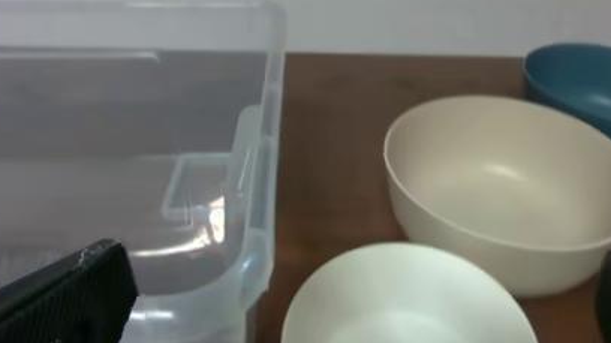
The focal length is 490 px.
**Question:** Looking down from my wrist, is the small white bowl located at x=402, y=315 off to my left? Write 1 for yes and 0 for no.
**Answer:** 0

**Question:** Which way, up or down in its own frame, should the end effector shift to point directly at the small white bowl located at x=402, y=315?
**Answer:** down

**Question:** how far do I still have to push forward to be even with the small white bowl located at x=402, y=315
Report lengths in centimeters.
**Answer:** 13 centimeters

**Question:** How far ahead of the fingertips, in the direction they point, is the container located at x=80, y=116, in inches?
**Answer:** 11 inches

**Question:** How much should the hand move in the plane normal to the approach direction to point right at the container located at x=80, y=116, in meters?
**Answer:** 0.22 meters to the left, 0.09 meters down

